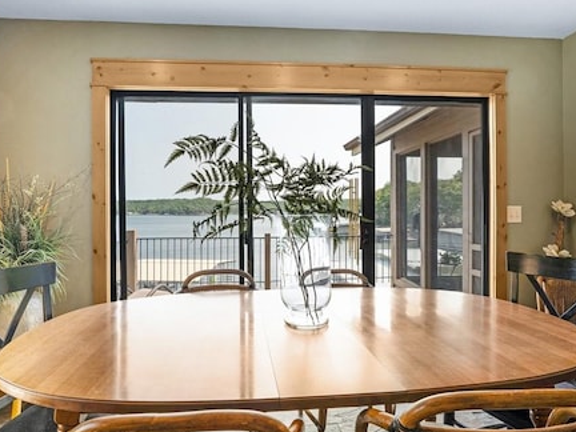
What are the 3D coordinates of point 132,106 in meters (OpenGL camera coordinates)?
(-1.11, 0.79, -3.07)

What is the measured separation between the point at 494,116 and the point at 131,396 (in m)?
3.17

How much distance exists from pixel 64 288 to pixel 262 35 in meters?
2.22

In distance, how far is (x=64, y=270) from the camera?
2925 millimetres

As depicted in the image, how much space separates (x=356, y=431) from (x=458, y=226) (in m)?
2.72

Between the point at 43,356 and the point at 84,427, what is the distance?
1.75 ft

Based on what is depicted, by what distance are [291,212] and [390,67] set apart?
208 centimetres

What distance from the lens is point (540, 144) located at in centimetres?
328

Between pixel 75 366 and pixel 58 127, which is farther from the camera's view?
pixel 58 127

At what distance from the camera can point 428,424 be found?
81cm

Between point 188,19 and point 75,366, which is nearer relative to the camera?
point 75,366

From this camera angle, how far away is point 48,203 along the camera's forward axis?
280 centimetres

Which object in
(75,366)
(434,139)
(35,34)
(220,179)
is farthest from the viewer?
(434,139)

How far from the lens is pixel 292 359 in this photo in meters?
1.19

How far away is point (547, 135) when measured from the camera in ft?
10.8

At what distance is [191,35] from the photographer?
2.98 m

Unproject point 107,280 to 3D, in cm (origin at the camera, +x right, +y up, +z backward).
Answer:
(-124, -44, -296)

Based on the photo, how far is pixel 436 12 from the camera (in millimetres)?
2822

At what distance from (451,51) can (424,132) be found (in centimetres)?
61

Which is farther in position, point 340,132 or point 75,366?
point 340,132

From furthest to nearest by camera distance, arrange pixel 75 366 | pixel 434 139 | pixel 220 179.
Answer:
pixel 434 139
pixel 220 179
pixel 75 366

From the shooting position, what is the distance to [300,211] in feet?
4.87

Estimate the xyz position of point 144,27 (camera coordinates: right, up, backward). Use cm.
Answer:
(-99, 130, -295)
